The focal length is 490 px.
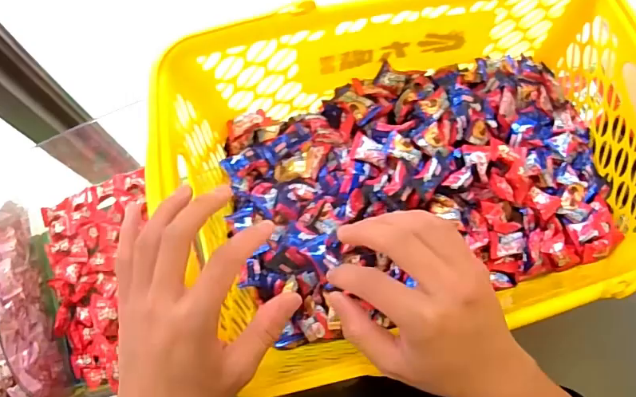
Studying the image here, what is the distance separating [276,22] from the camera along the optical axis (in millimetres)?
404

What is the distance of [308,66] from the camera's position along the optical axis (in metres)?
0.476

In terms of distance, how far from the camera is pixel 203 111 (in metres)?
0.469

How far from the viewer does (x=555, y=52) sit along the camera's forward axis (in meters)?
0.515

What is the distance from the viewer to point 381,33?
17.81 inches

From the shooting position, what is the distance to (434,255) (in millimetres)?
278

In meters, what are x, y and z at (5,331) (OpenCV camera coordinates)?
(-0.383, 0.152, 0.491)

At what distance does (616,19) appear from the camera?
40.9 centimetres

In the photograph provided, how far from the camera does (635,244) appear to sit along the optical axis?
433mm

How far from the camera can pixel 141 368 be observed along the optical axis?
26.9 centimetres
